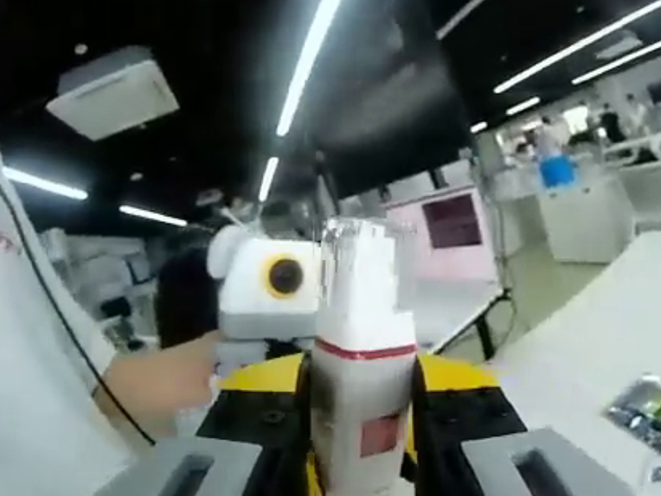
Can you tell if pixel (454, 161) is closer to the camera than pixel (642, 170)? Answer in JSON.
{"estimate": true}

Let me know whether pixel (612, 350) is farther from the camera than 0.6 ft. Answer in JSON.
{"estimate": true}

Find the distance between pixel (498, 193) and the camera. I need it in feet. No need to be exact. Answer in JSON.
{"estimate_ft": 11}

